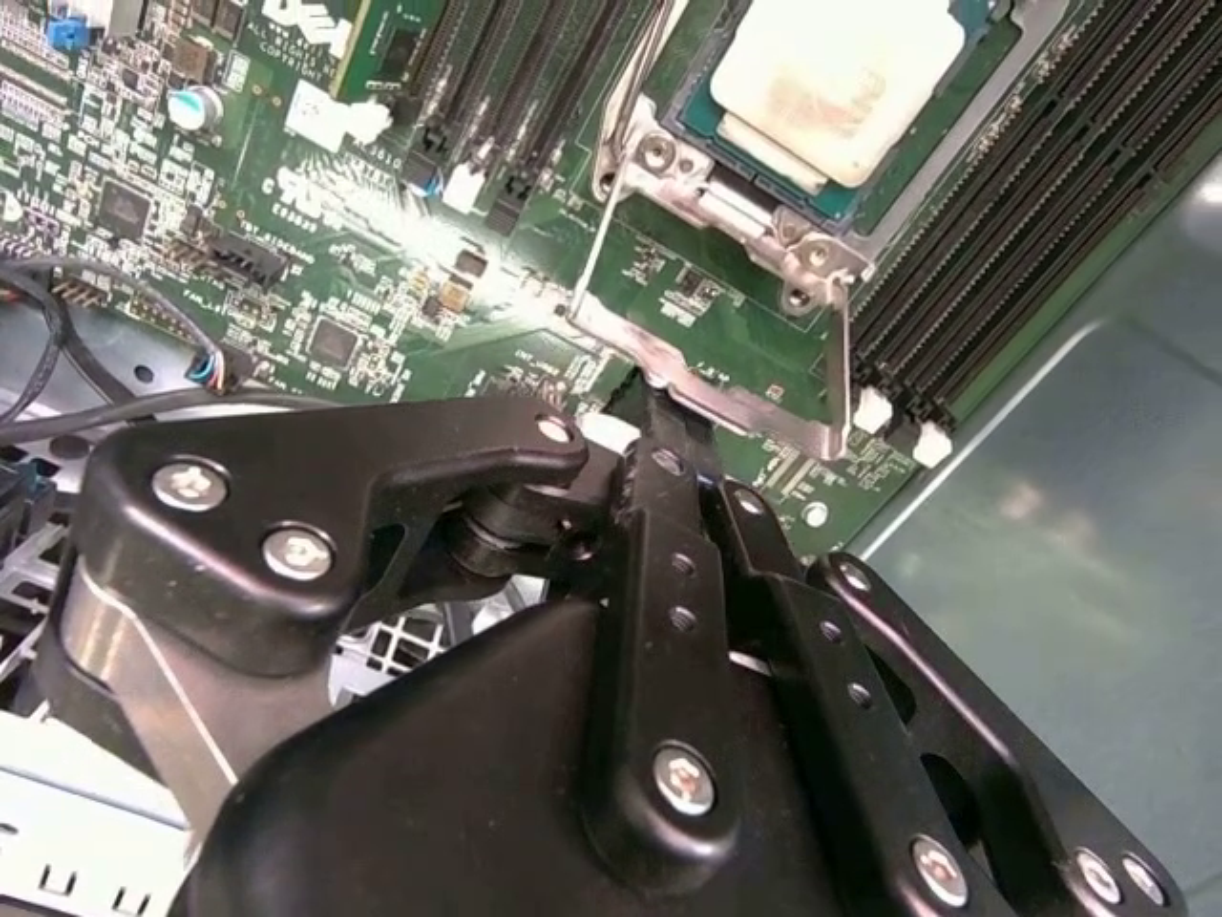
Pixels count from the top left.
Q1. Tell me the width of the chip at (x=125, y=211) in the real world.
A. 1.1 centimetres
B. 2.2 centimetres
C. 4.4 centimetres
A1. A

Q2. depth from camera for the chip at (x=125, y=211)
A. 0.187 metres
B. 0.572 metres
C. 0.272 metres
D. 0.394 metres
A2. A

